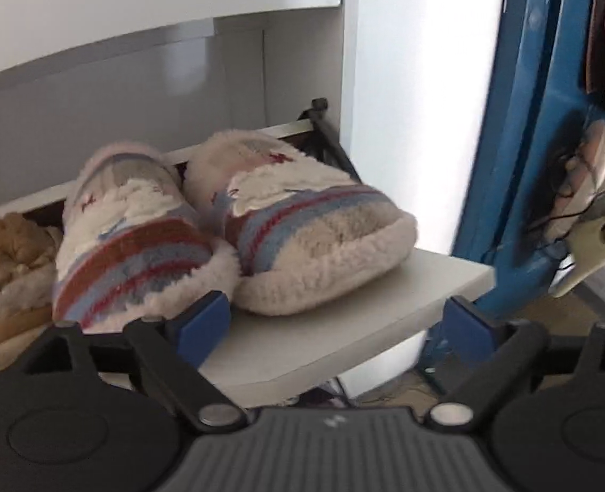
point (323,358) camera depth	6.3 in
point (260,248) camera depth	7.4 in
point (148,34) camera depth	12.7 in
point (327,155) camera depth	12.5 in
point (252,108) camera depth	16.8 in
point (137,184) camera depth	8.0 in
